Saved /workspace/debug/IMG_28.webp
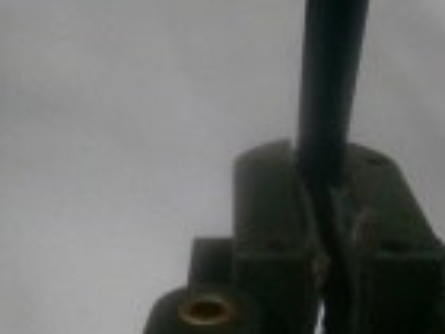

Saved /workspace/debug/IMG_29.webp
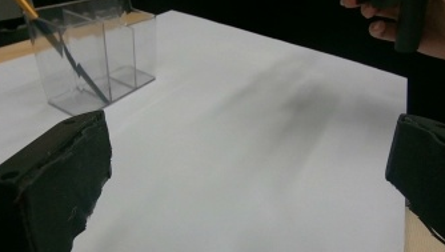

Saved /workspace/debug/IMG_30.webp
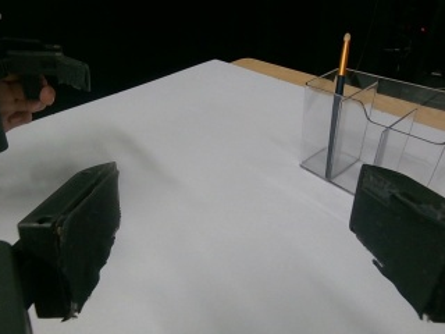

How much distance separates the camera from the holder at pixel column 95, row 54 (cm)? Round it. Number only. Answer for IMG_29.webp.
29
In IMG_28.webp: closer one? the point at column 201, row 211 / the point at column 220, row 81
point at column 201, row 211
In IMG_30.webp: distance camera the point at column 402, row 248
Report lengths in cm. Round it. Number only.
7
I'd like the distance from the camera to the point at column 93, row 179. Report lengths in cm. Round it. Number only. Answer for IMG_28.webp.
27
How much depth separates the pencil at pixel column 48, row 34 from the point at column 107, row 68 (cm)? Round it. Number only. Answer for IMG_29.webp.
5
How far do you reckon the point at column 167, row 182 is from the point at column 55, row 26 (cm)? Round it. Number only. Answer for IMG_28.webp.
12
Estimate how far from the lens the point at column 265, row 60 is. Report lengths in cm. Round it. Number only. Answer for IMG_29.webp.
49
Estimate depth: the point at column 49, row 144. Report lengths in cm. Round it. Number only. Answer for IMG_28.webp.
29
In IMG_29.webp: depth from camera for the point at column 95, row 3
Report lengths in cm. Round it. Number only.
33
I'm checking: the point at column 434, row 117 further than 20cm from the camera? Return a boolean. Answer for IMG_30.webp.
true
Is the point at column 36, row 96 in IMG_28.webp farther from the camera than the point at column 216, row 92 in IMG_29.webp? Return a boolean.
false
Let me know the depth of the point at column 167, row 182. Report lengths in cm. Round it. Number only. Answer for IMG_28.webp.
27
